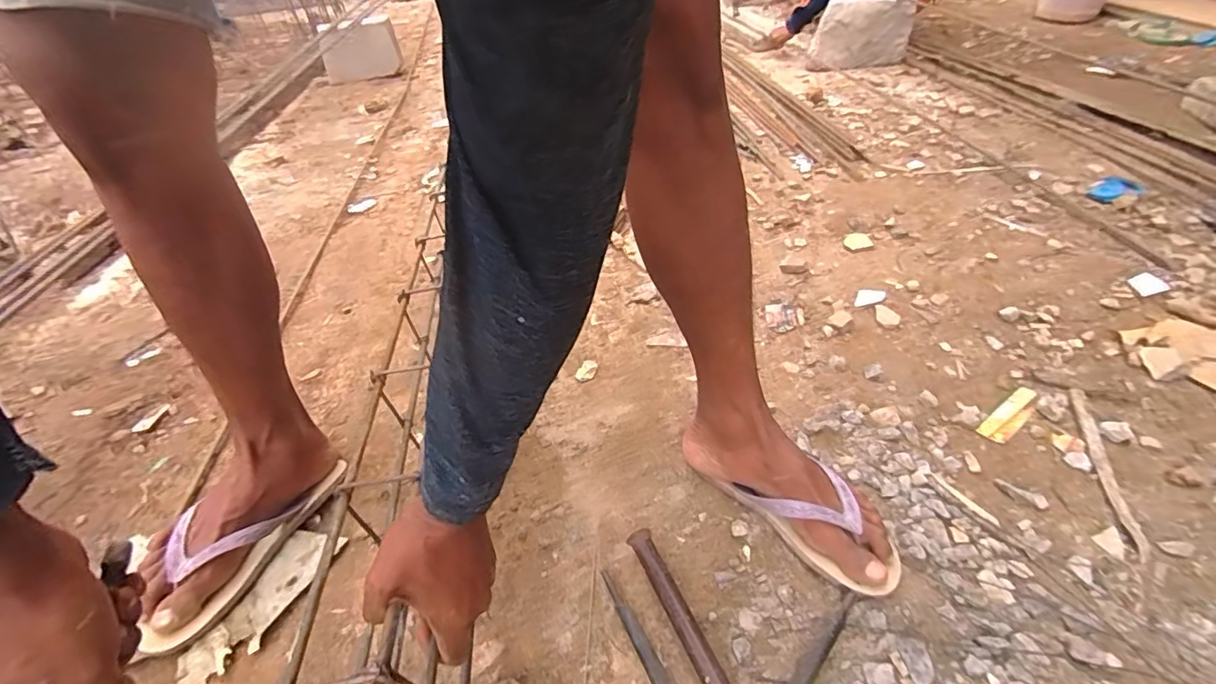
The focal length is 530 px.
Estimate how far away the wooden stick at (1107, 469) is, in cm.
62.1
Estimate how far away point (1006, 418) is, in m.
0.683
